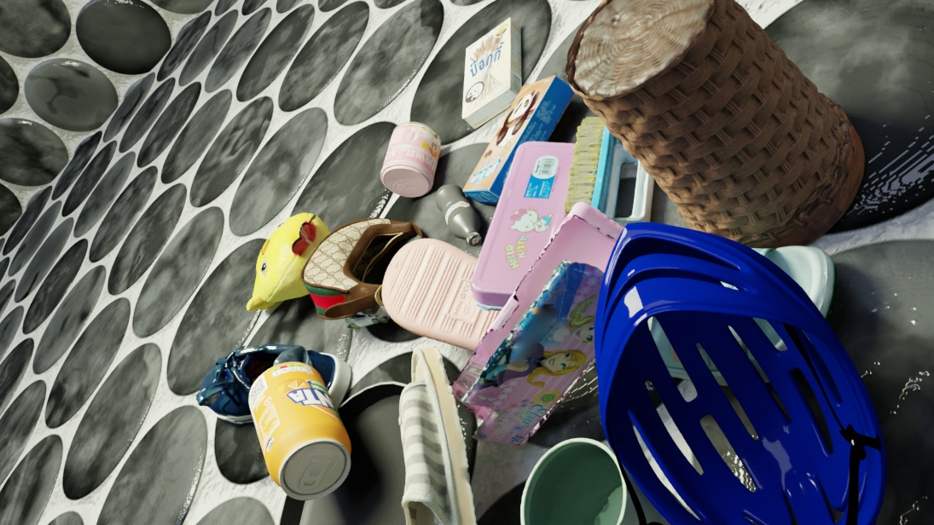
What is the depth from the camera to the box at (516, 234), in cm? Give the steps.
Opposite edges: (555, 142), (495, 308)
Physical size across the line of sight ≈ 17.0 cm
Size in pixels = √((555 - 495)² + (308 - 142)²) = 177 px
Focal length ≈ 780 px
Distance = focal length × physical size / size in pixels = 780 × 17.0 / 177 = 74.9 cm
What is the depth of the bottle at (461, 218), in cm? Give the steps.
Opposite edges: (443, 185), (475, 246)
Physical size across the line of sight ≈ 7.9 cm
Size in pixels = √((475 - 443)² + (246 - 185)²) = 69 px
Distance = focal length × physical size / size in pixels = 780 × 7.9 / 69 = 89.3 cm
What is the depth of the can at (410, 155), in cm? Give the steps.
Opposite edges: (419, 122), (402, 196)
Physical size across the line of sight ≈ 9.8 cm
Size in pixels = √((419 - 402)² + (196 - 122)²) = 76 px
Distance = focal length × physical size / size in pixels = 780 × 9.8 / 76 = 100.6 cm
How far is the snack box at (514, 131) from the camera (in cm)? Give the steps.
Opposite edges: (556, 76), (482, 203)
Physical size across the line of sight ≈ 16.6 cm
Size in pixels = √((556 - 482)² + (203 - 76)²) = 147 px
Distance = focal length × physical size / size in pixels = 780 × 16.6 / 147 = 88.1 cm
